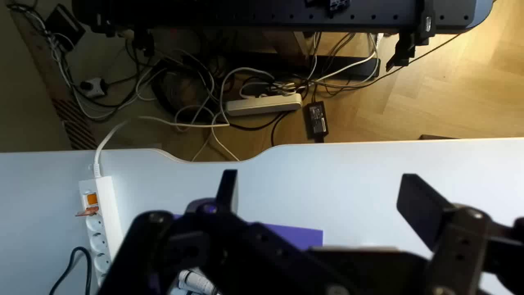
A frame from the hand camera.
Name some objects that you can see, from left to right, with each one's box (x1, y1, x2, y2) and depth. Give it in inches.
1. white power strip: [79, 177, 123, 286]; 23.6 in
2. white power plug: [80, 77, 108, 98]; 62.8 in
3. white cable: [93, 116, 238, 177]; 23.9 in
4. white power strip: [226, 93, 302, 116]; 52.8 in
5. purple sheet: [264, 224, 323, 250]; 21.4 in
6. black power adapter: [304, 101, 329, 143]; 52.8 in
7. black cable: [321, 33, 356, 98]; 52.1 in

